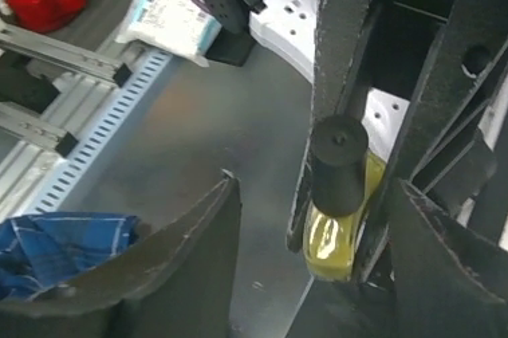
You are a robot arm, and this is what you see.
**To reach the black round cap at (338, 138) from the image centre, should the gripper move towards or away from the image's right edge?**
towards

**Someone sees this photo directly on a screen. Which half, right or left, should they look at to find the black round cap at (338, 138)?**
right

